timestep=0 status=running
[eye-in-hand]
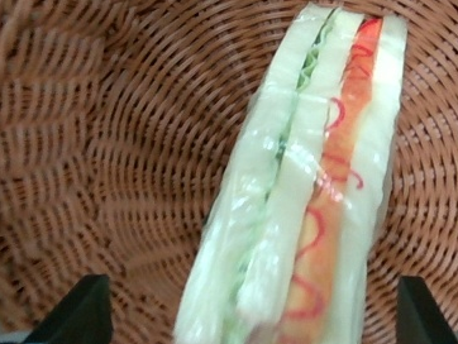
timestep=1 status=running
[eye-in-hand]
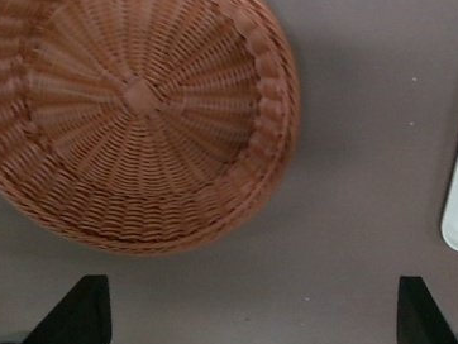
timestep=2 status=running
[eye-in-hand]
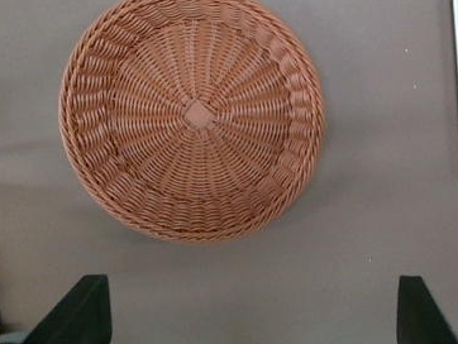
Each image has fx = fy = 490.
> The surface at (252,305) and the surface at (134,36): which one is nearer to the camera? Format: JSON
{"estimate": "surface at (134,36)"}
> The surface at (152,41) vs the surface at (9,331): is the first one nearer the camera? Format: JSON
{"estimate": true}
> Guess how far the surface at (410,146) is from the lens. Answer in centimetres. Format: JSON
{"estimate_cm": 59.1}
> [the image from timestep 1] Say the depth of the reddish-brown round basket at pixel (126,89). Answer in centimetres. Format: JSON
{"estimate_cm": 46.9}
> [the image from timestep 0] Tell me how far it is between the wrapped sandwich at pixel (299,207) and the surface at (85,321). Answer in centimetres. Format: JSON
{"estimate_cm": 6.6}
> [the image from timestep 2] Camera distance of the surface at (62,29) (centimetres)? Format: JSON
{"estimate_cm": 59.1}
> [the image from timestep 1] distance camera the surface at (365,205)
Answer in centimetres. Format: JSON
{"estimate_cm": 51.1}
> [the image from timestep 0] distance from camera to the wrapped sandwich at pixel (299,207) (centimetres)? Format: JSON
{"estimate_cm": 14.6}
